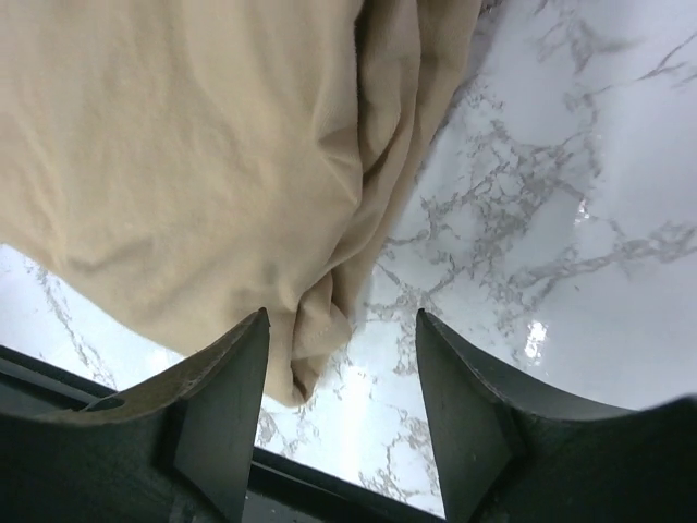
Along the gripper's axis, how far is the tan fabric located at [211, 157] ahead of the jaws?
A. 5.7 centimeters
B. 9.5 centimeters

A

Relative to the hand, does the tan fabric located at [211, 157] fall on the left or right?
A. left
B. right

A

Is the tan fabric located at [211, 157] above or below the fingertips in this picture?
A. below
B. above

B

